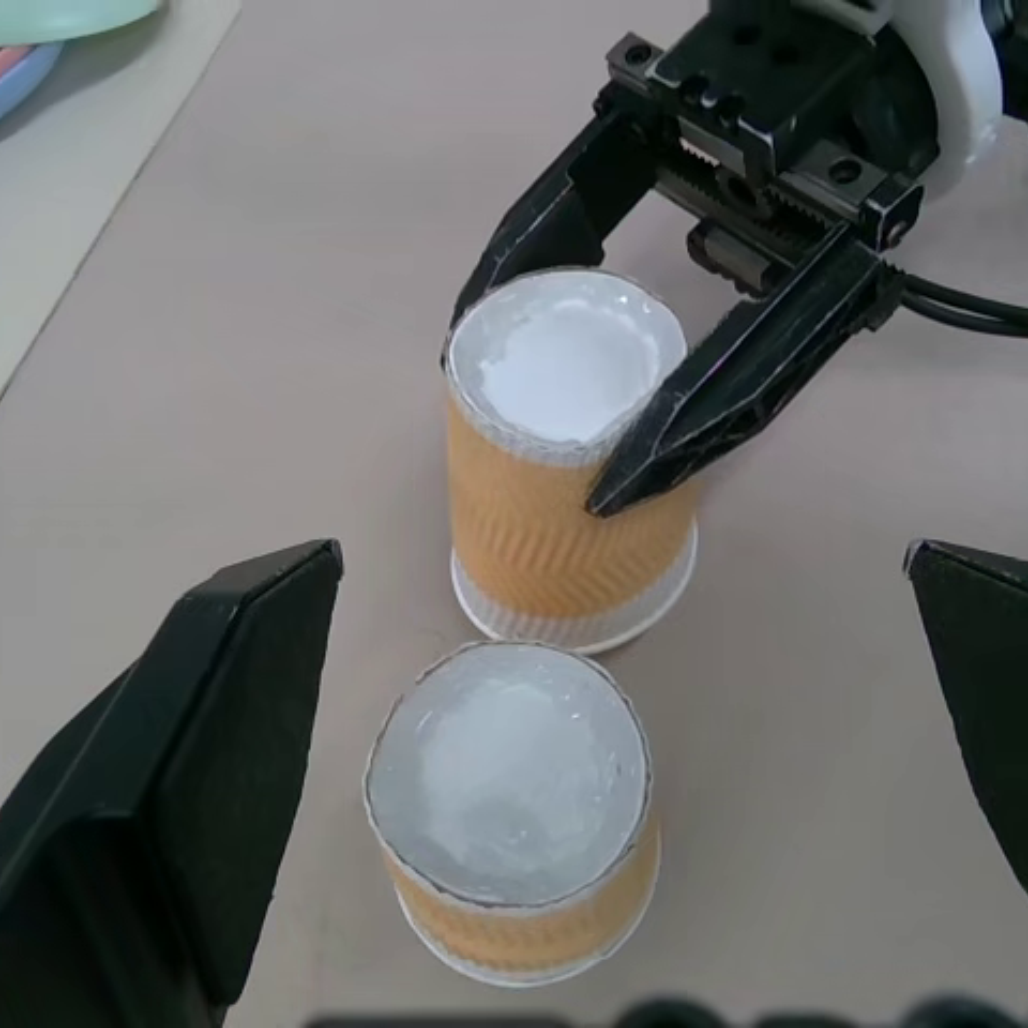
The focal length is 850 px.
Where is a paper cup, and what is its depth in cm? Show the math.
Location: (515, 825)
Edge pixels: (386, 860), (650, 764)
Apparent size = √((650 − 386)² + (860 − 764)²) = 281 px
Physical size ≈ 5.1 cm
Distance = focal length × physical size / apparent size = 850 × 5.1 / 281 = 15.4 cm
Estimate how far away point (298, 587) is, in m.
0.087
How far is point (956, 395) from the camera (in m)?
0.298
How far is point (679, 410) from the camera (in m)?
0.175
